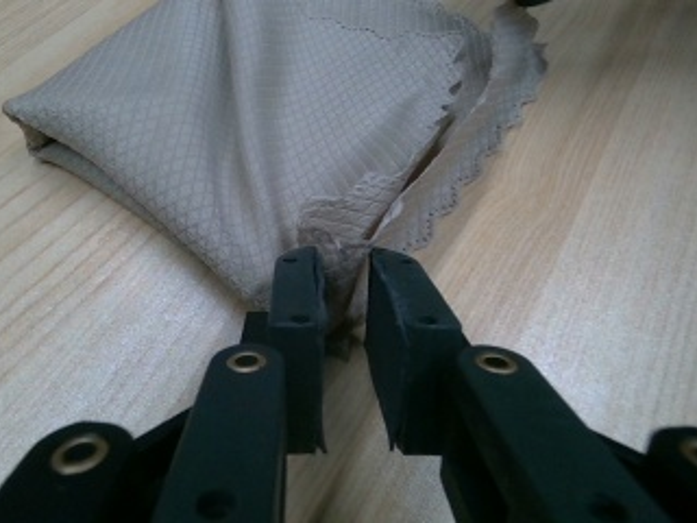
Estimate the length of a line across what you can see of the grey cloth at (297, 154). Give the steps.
True size ≈ 12.7 cm
Endpoints: (33, 154), (486, 154)
Size in pixels = 486 - 33 = 453 px
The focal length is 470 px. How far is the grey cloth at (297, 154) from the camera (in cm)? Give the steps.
Distance = focal length · true size / size in pixels = 470 · 12.7 / 453 = 13.2 cm
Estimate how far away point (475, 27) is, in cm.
16.1
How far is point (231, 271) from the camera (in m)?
0.099
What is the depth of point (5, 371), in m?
0.107
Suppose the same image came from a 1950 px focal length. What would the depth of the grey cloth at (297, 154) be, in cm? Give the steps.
Distance = focal length · true size / size in pixels = 1950 · 12.7 / 453 = 54.7 cm
